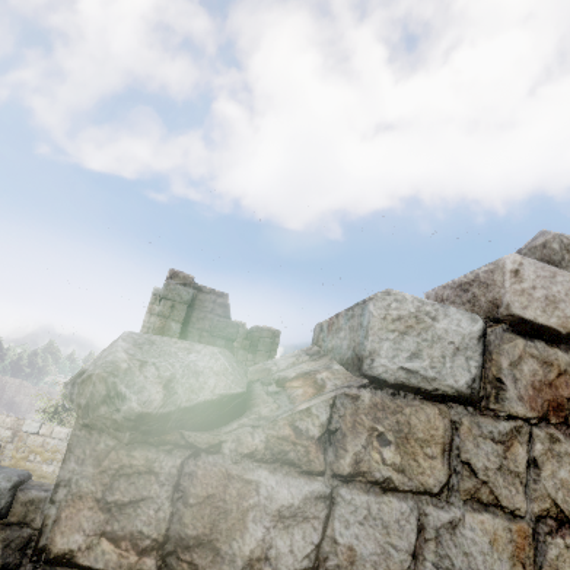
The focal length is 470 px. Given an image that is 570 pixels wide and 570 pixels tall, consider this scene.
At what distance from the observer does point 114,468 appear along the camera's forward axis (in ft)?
6.20

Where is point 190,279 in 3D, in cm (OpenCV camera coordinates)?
(-280, -15, 1366)

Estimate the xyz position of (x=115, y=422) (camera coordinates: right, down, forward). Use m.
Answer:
(-0.68, 0.55, 1.89)

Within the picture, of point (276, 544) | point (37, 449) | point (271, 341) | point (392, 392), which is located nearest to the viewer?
point (276, 544)

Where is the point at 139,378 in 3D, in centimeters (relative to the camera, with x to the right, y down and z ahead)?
(-61, 39, 196)

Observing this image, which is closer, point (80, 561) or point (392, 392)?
point (80, 561)

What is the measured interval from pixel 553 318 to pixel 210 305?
31.2 feet

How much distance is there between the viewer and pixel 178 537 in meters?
1.91

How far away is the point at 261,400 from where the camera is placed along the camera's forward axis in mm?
2391

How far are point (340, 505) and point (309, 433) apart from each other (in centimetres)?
34

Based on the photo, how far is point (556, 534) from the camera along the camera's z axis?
2.46 meters

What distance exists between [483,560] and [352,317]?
131 centimetres

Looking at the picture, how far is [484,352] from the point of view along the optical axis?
2.57m

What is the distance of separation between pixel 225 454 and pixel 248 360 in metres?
19.7

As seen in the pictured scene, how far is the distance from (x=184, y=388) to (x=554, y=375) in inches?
81.4

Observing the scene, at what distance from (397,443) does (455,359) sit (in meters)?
0.54

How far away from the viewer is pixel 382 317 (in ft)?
7.85

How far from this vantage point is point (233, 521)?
1.99m

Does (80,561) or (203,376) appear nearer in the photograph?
(80,561)

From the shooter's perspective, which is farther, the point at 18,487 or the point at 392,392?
the point at 18,487

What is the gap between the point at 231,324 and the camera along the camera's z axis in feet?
38.1

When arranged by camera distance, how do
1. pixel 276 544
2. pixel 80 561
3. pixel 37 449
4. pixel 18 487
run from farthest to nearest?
pixel 37 449 → pixel 18 487 → pixel 276 544 → pixel 80 561

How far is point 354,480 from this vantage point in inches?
86.3
